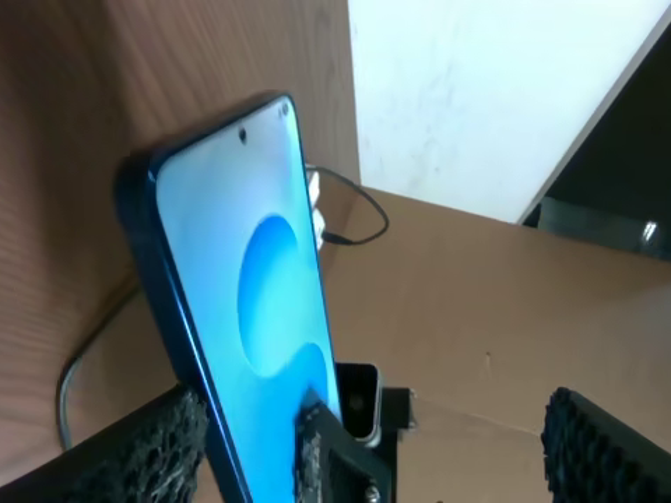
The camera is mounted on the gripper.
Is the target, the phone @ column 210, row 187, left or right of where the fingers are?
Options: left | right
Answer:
left
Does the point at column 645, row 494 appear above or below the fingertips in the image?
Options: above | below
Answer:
below
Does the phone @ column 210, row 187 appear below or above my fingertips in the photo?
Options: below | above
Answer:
above
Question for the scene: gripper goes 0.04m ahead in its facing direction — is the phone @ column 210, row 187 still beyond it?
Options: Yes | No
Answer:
No
